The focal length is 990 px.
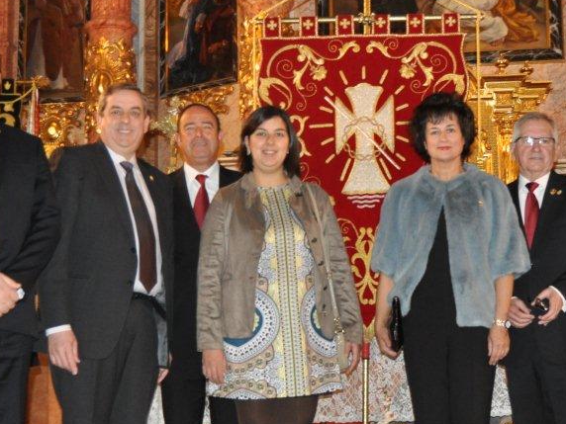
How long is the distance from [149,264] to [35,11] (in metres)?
7.87

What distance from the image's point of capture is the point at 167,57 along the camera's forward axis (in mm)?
10373

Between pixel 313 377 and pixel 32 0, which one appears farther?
pixel 32 0

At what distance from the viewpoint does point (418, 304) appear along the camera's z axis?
3281mm

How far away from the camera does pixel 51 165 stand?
3.42 meters

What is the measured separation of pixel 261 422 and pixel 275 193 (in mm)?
752

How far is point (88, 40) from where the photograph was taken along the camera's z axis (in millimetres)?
10024

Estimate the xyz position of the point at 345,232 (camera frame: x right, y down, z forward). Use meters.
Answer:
(0.31, 0.10, 4.80)

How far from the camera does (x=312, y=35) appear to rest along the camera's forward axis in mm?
5128

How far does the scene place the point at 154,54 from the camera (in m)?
10.4

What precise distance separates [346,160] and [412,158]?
33cm

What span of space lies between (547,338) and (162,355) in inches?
53.1

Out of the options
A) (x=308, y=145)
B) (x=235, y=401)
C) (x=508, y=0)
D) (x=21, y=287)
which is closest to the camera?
(x=21, y=287)

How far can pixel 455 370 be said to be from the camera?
322cm

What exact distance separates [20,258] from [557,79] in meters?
7.33

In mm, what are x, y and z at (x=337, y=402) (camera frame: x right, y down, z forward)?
(240, 832, 4291)

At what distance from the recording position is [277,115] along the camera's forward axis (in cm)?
332

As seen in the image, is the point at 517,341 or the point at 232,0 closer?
the point at 517,341

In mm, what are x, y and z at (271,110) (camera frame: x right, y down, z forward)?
(-35, -337, 3319)

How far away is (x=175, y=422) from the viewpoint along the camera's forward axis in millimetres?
3737

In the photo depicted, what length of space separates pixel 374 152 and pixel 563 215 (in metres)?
1.52

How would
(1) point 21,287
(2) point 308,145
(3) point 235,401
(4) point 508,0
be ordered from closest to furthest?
(1) point 21,287
(3) point 235,401
(2) point 308,145
(4) point 508,0

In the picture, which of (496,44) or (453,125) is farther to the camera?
(496,44)
